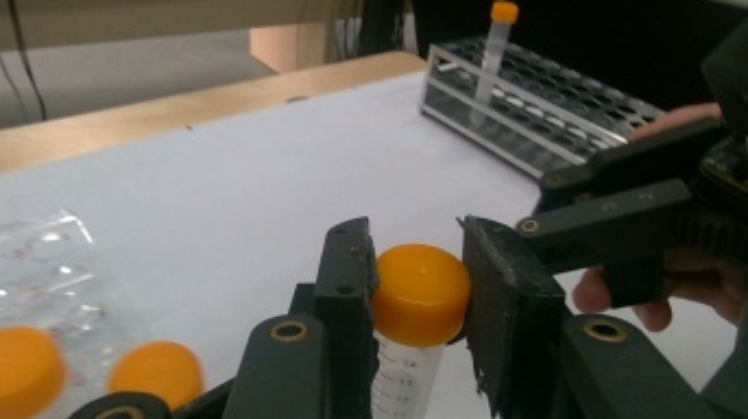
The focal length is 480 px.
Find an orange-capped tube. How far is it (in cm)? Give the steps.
Pixel: (158, 369)
Opposite edges: (121, 361), (203, 384)
Apparent size = √((203 - 121)² + (384 - 361)²) = 85 px
Physical size ≈ 2.0 cm
Depth = focal length · physical size / apparent size = 480 · 2.0 / 85 = 11.3 cm
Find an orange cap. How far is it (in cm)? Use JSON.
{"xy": [9, 369], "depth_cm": 10.5}
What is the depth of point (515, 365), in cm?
7.6
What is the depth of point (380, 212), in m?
0.373
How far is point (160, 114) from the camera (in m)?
0.472
